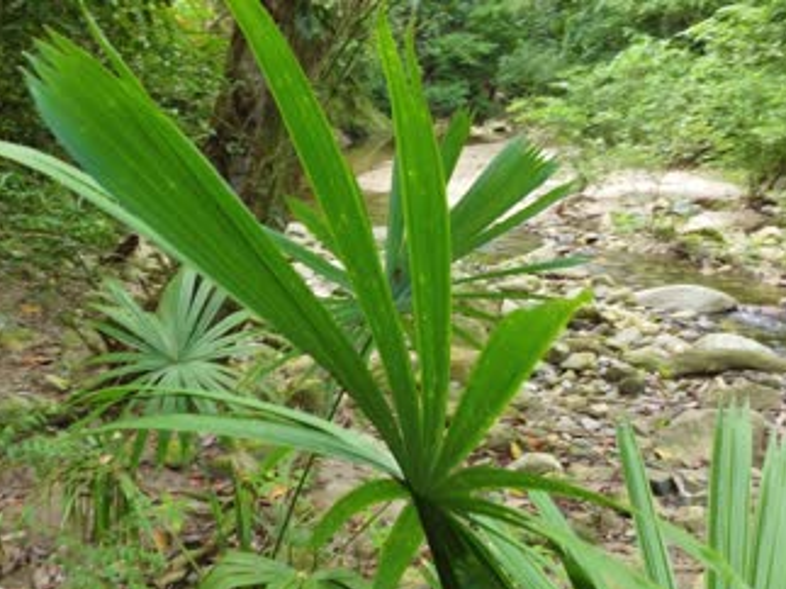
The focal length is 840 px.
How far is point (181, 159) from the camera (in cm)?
96.8
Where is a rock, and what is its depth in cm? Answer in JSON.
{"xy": [728, 356], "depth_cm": 443.7}
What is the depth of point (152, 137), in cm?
95.9
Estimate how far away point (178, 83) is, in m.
4.194
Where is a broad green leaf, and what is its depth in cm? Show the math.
Location: (422, 237)
Edge pixels: (383, 18), (422, 480)
Apparent span = √((422 − 383)² + (480 − 18)²) = 464 px
Physical span ≈ 56.4 cm
Depth = focal length × physical span ÷ apparent span = 840 × 56.4 ÷ 464 = 102.1 cm
